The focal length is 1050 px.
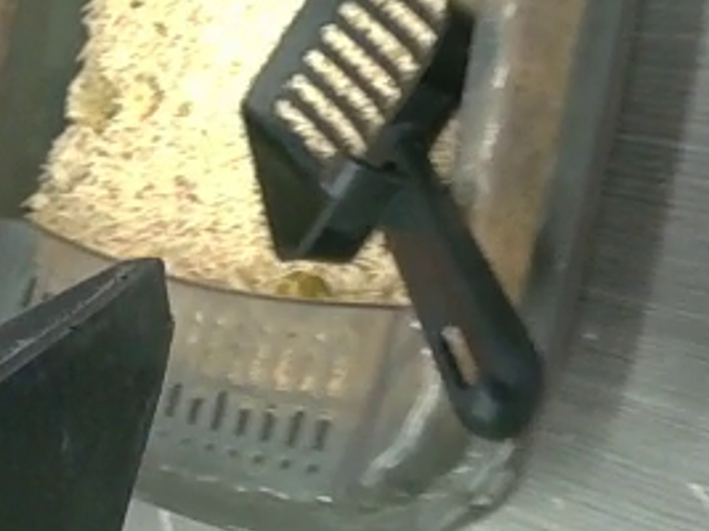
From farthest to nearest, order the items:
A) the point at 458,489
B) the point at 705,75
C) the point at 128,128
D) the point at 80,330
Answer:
the point at 128,128
the point at 705,75
the point at 458,489
the point at 80,330

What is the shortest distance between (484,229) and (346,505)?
0.286 ft

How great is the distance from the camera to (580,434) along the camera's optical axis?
0.344 metres

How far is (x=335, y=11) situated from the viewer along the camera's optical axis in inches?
13.52

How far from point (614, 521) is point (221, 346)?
137 mm

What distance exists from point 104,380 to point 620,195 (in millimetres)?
244

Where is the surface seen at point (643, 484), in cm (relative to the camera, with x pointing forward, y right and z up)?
(33.0, 9.2, -6.9)

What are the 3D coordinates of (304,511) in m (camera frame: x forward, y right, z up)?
(0.312, -0.014, -0.070)

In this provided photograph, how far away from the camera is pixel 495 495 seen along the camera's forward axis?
297 millimetres

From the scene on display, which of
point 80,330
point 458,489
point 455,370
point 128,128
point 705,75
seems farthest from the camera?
point 128,128

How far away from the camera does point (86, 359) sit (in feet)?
0.416

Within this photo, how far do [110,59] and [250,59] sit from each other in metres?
0.070

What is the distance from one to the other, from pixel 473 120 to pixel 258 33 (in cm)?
15.8

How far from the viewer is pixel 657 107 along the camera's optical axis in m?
0.337

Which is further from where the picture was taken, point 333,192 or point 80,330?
point 333,192

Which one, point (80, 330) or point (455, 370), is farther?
point (455, 370)

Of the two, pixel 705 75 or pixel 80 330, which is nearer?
pixel 80 330

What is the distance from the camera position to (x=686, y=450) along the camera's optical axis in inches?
12.71

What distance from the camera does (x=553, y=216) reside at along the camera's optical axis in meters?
0.290

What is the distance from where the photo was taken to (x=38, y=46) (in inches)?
17.24

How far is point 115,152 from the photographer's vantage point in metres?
0.440

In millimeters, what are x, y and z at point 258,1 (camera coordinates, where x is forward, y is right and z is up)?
(413, -38, 105)

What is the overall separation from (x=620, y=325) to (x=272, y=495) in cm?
12.2
